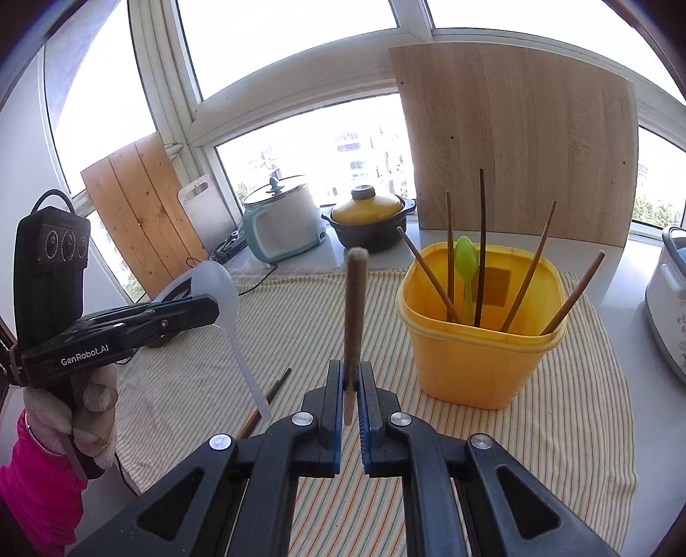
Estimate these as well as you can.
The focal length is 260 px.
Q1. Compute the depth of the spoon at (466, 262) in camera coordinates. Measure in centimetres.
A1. 23.8 centimetres

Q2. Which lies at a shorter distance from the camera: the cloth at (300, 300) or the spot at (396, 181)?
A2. The cloth at (300, 300)

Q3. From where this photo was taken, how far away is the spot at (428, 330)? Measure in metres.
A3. 0.183 metres

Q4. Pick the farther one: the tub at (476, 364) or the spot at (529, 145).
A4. The spot at (529, 145)

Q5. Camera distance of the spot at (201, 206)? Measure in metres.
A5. 0.698 metres

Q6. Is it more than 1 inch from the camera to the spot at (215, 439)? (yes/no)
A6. Yes

